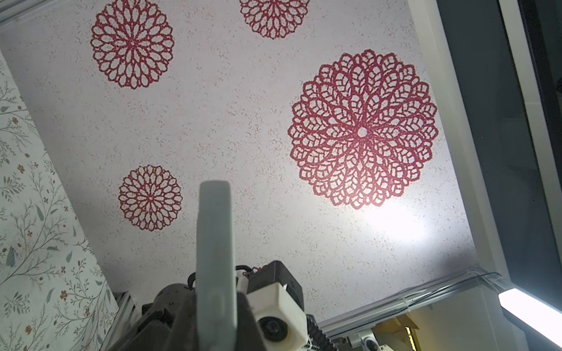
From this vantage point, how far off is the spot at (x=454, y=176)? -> 875 mm
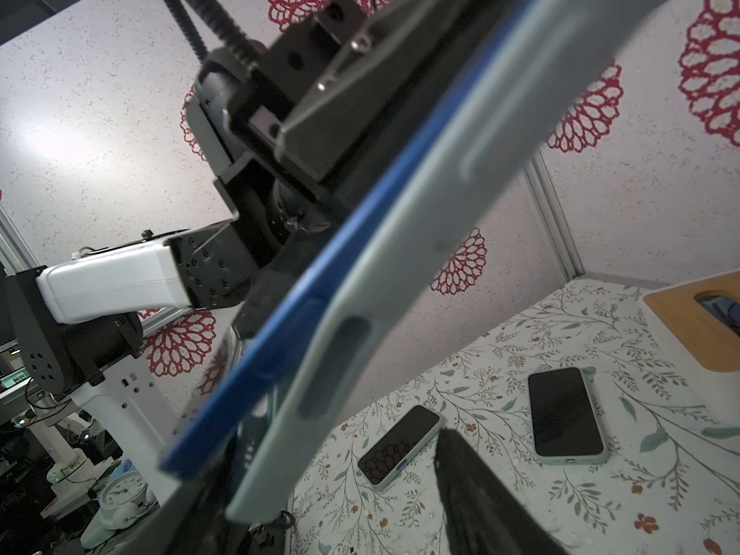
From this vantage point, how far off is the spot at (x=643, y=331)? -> 513 mm
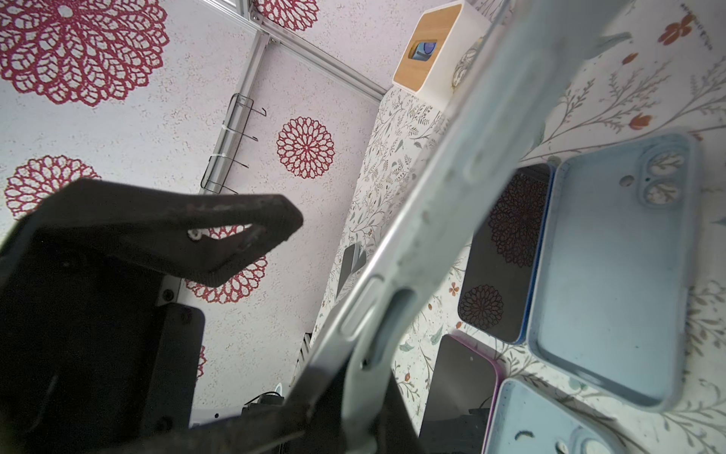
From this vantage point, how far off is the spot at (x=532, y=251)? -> 212 mm
